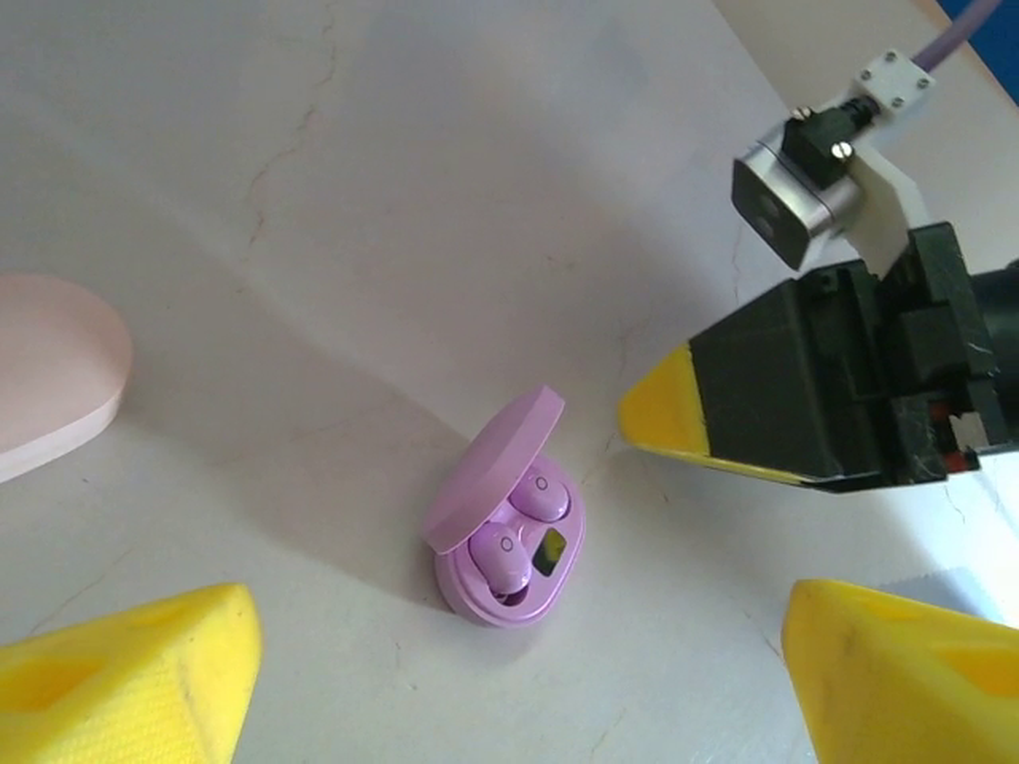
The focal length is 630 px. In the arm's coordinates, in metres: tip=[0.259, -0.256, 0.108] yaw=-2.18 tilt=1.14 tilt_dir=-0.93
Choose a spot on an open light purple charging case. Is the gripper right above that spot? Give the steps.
Open light purple charging case: pixel (480, 597)
Spot straight below the gripper: (319, 690)
Gap right in the picture ≈ 0.036 m
Gap up in the picture ≈ 0.025 m
Picture right, in the arm's axes = (cos(yaw), sin(yaw)) = (cos(-2.18), sin(-2.18)) = (-0.572, -0.820)
Picture up, in the arm's axes = (-sin(yaw), cos(yaw)) = (0.820, -0.572)
Move = gap right × picture right + gap up × picture up = 0.036 × (-0.572, -0.820) + 0.025 × (0.820, -0.572) = (0.000, -0.044) m
Goal = tip + move = (0.259, -0.256) + (0.000, -0.044) = (0.259, -0.300) m
Distance to move = √(0.000² + (-0.044)²) = 0.044 m
Lined up (within 0.02 m)? 0.044 ≥ 0.02, so no
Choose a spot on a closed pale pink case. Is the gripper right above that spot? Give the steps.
Closed pale pink case: pixel (46, 390)
Spot straight below the gripper: (319, 690)
Gap right in the picture ≈ -0.077 m
Gap up in the picture ≈ 0.050 m
Picture right, in the arm's axes = (cos(yaw), sin(yaw)) = (cos(-2.18), sin(-2.18)) = (-0.572, -0.820)
Picture up, in the arm's axes = (-sin(yaw), cos(yaw)) = (0.820, -0.572)
Move = gap right × picture right + gap up × picture up = -0.077 × (-0.572, -0.820) + 0.050 × (0.820, -0.572) = (0.085, 0.035) m
Goal = tip + move = (0.259, -0.256) + (0.085, 0.035) = (0.344, -0.221) m
Distance to move = √(0.085² + 0.035²) = 0.092 m
Lined up (within 0.02 m)? 0.092 ≥ 0.02, so no
